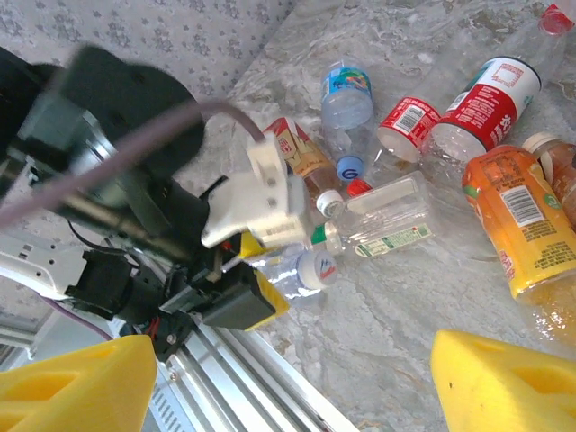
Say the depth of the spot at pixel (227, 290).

0.253 metres.

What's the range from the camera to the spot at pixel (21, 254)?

0.395 metres.

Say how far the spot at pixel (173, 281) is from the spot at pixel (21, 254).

0.257 metres.

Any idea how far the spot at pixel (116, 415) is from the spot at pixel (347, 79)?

0.469 metres.

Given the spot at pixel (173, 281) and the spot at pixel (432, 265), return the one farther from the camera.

The spot at pixel (432, 265).

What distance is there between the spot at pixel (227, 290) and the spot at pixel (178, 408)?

0.281 metres.

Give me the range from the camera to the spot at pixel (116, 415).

0.075 metres.

